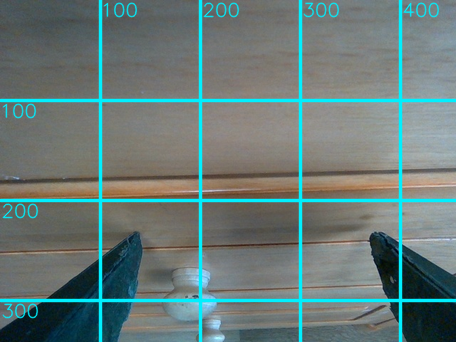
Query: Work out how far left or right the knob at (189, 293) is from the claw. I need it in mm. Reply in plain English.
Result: Lining my fingers up with the knob at (189, 293) takes a sideways move of 25 millimetres to the left.
